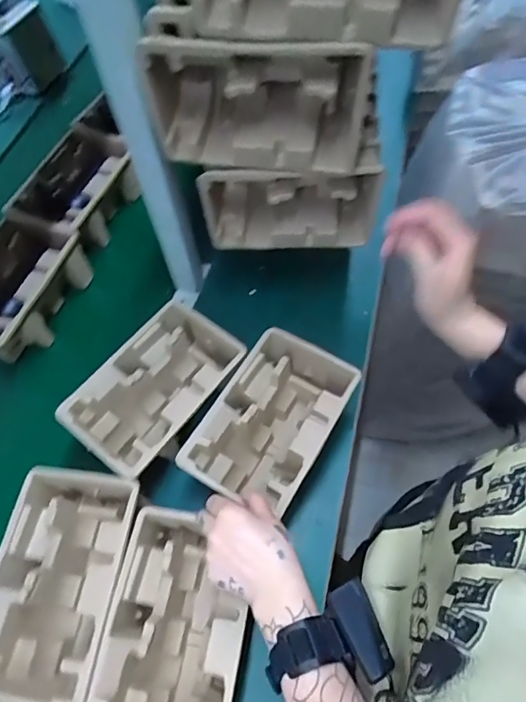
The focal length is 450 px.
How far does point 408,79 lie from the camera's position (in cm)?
89.0

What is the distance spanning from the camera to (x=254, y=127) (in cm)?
54.6

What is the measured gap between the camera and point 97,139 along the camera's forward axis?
0.83 m

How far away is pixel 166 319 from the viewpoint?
0.66 meters

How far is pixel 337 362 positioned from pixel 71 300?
51.1 centimetres

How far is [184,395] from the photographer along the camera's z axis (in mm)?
580

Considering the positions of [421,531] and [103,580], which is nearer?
[421,531]

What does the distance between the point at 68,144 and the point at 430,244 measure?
72.0 cm

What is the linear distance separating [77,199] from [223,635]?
0.71 metres

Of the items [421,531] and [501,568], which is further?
[421,531]

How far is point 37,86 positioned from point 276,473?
103.2 cm

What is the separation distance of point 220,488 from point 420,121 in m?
0.94

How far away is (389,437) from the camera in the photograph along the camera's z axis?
4.190ft

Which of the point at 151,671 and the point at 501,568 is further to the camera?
the point at 151,671

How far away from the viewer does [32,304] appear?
26.49 inches

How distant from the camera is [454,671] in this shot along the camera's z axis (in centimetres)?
21.2

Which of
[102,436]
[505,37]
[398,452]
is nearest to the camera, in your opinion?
[102,436]

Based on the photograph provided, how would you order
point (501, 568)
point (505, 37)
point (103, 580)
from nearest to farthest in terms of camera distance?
point (501, 568) < point (103, 580) < point (505, 37)

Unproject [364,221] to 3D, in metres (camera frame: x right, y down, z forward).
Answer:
(0.144, -0.185, 0.640)

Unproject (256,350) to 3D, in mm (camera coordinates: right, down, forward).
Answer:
(-9, -1, 594)

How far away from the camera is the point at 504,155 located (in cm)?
62.6

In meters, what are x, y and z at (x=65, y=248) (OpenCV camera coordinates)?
(-0.316, -0.163, 0.717)

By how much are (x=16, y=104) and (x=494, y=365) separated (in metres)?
1.17
